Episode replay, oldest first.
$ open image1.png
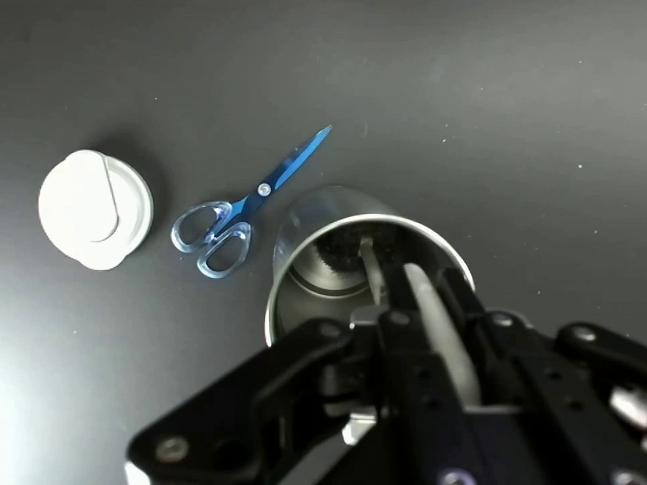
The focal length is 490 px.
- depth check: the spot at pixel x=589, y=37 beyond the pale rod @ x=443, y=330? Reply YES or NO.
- YES
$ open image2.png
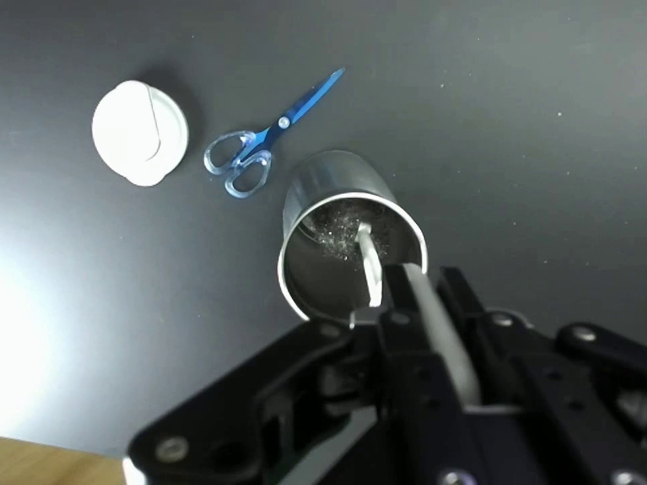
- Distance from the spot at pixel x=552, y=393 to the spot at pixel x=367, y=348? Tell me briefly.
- Roughly 45 mm.
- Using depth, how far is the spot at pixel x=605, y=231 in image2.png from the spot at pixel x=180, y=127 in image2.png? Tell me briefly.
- Roughly 448 mm.
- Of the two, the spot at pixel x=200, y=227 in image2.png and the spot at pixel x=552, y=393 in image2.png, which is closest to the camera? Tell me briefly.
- The closer one is the spot at pixel x=552, y=393 in image2.png.
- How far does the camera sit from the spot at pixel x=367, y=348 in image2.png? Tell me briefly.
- Roughly 123 mm.
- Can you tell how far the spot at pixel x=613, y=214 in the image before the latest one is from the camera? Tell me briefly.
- Close to 431 mm.
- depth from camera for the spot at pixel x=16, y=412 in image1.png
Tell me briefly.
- Roughly 437 mm from the viewpoint.
